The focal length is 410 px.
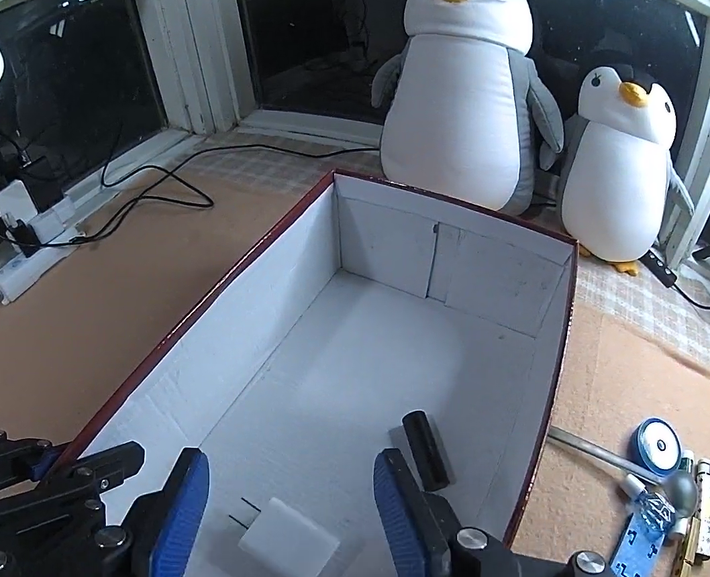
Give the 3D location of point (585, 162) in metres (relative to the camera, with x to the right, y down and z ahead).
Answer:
(0.235, -0.133, 0.360)

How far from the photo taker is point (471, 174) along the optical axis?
398 millimetres

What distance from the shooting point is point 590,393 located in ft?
0.94

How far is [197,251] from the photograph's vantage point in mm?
408

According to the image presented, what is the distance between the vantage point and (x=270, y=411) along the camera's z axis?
0.895 ft

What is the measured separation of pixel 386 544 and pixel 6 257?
21.10 inches

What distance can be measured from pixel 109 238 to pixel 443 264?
1.258 feet

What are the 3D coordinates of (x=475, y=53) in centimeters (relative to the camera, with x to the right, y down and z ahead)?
(12.1, -22.5, 33.7)

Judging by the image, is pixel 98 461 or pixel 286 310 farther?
pixel 286 310

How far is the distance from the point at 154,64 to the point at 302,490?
2.145 ft

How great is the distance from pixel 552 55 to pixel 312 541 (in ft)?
1.75

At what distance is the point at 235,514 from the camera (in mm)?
219

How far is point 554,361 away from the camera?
208 mm

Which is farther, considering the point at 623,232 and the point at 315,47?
the point at 315,47

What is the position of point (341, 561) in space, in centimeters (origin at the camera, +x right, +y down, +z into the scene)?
(-0.3, 15.6, 20.1)

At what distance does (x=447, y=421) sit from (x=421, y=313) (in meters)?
0.10

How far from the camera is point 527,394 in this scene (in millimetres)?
274

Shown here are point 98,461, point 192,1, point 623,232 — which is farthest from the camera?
point 192,1

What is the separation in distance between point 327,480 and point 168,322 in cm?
19.9

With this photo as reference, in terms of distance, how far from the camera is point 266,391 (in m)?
0.28

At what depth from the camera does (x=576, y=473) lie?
240 millimetres

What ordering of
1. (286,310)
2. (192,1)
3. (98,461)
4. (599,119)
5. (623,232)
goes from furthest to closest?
(192,1)
(623,232)
(599,119)
(286,310)
(98,461)

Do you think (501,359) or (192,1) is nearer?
(501,359)
